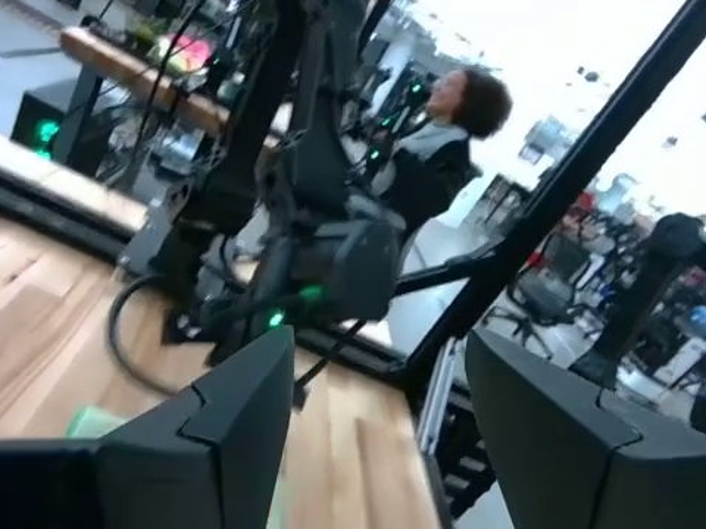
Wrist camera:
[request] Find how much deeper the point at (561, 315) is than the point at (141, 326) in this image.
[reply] 3.768 m, approximately.
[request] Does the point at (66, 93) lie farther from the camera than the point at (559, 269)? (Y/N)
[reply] N
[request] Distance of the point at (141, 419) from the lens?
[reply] Depth: 0.061 m.
